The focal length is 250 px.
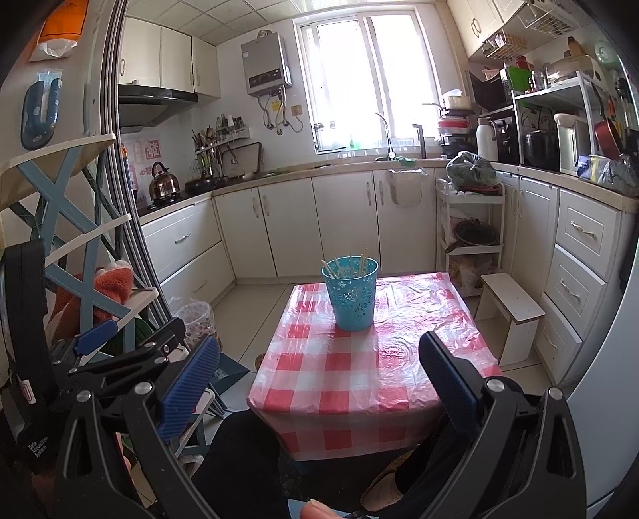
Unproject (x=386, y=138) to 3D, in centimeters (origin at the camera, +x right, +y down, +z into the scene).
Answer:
(53.0, -102.0, 170.1)

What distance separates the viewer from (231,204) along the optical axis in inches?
63.41

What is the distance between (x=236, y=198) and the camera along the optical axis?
158.4 centimetres

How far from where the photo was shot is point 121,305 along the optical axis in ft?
1.077

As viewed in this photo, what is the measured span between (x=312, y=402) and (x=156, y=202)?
1666mm

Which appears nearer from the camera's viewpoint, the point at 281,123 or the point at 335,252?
the point at 335,252

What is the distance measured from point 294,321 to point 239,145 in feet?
6.080

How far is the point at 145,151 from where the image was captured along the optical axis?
1.445 meters

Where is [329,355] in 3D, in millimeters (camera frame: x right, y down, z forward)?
(23, 202, 541)

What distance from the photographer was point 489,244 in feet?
3.635

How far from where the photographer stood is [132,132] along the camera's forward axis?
1271mm

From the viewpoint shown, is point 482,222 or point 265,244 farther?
point 265,244

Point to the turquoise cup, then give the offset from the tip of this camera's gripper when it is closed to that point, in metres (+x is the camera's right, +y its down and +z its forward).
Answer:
[350, 294], offset (0.069, 0.024, 0.420)

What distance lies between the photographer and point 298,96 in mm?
1657

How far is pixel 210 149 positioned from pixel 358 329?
2027mm

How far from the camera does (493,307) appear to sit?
1030 mm

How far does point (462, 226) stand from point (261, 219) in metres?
1.285

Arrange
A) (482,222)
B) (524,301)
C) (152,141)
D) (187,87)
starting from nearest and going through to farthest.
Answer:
(524,301), (482,222), (187,87), (152,141)
